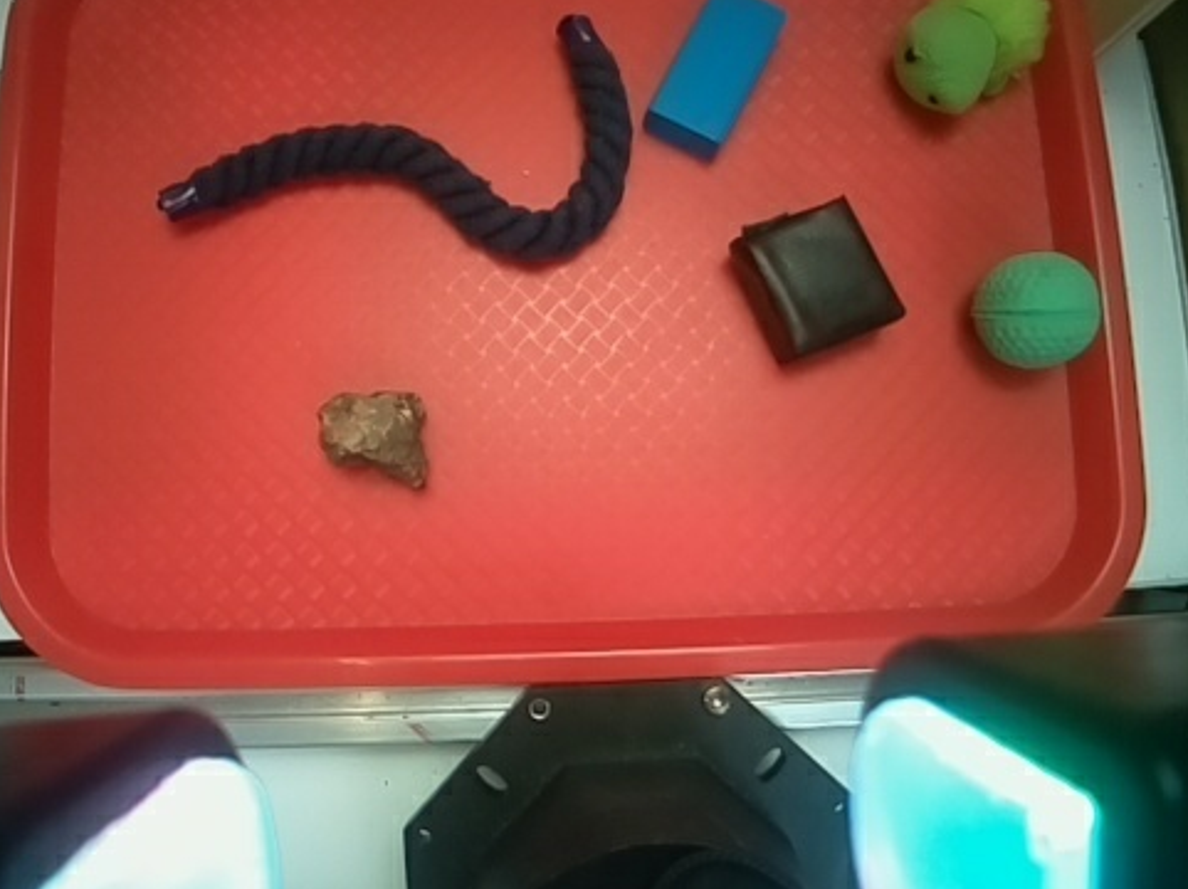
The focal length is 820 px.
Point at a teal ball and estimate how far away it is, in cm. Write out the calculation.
Pixel: (1036, 309)
Endpoints: (971, 311), (1102, 311)
Apparent span = 1102 - 971 = 131 px
Actual span ≈ 4.2 cm
Depth = focal length · actual span / apparent span = 820 · 4.2 / 131 = 26.3 cm
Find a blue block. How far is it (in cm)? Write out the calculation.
Pixel: (717, 70)
Endpoints: (680, 52), (752, 90)
Apparent span = √((752 - 680)² + (90 - 52)²) = 81 px
Actual span ≈ 2.9 cm
Depth = focal length · actual span / apparent span = 820 · 2.9 / 81 = 29.4 cm
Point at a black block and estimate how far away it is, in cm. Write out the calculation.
Pixel: (818, 277)
Endpoints: (788, 215), (843, 342)
Apparent span = √((843 - 788)² + (342 - 215)²) = 138 px
Actual span ≈ 4.6 cm
Depth = focal length · actual span / apparent span = 820 · 4.6 / 138 = 27.3 cm
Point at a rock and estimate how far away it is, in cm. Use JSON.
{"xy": [379, 435], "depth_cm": 26.7}
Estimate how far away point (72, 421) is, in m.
0.282
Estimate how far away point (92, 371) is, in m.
0.284
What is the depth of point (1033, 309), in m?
0.262
